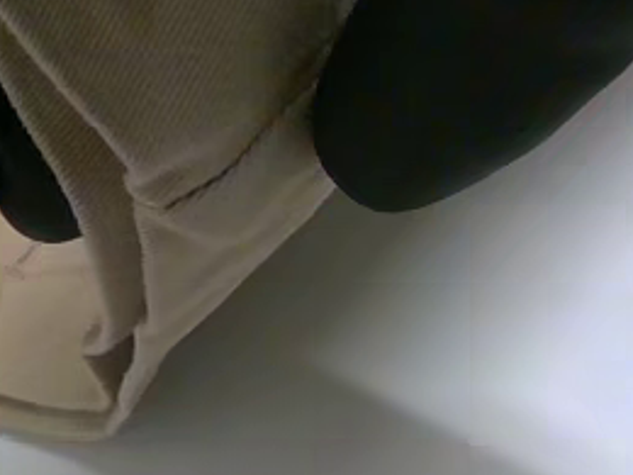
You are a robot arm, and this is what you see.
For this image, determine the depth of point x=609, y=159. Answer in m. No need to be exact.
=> 0.22
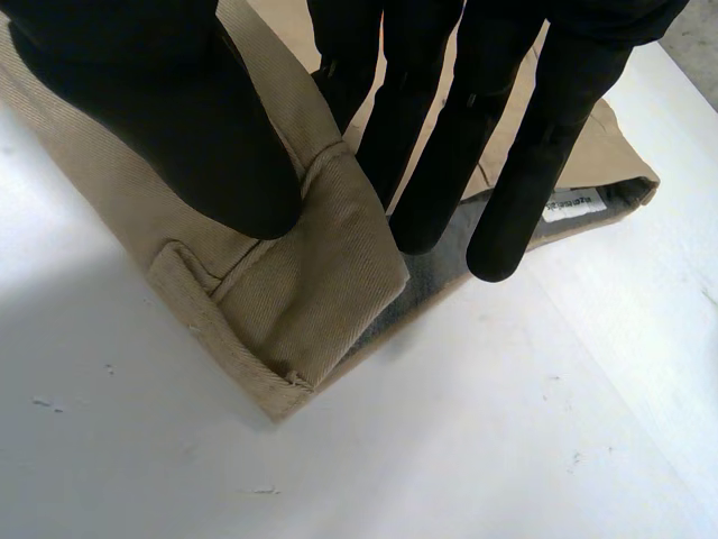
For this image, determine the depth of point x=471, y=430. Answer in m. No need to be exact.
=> 0.17
